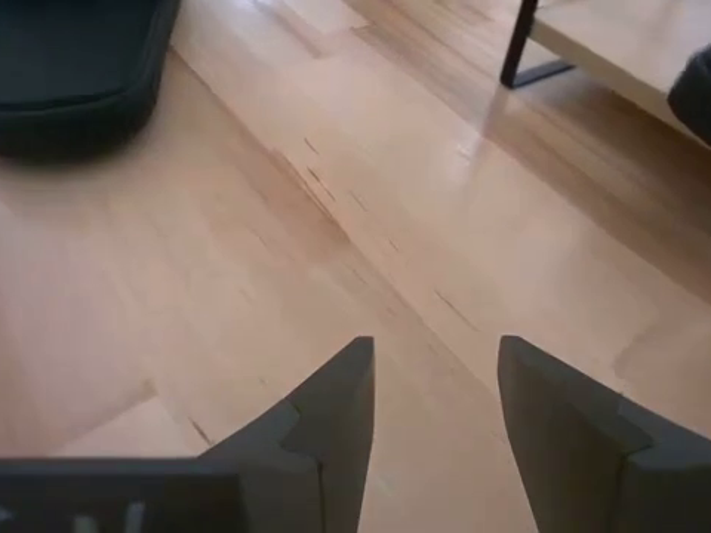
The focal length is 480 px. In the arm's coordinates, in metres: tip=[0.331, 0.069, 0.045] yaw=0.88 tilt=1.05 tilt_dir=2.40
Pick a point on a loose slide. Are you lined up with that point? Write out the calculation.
Loose slide: pixel (61, 67)
Spot straight below the gripper: (414, 443)
Error right in the image ≈ -0.159 m
Error up in the image ≈ 0.148 m
Image right, in the arm's axes = (cos(yaw), sin(yaw)) = (cos(0.88), sin(0.88)) = (0.637, 0.771)
Image up, in the arm's axes = (-sin(yaw), cos(yaw)) = (-0.771, 0.637)
Move = error right × image right + error up × image up = -0.159 × (0.637, 0.771) + 0.148 × (-0.771, 0.637) = (-0.215, -0.028) m
Target = tip + move = (0.331, 0.069) + (-0.215, -0.028) = (0.116, 0.041) m
Length of the move = √((-0.215)² + (-0.028)²) = 0.217 m
Lined up (within 0.02 m)? 0.217 ≥ 0.02, so no
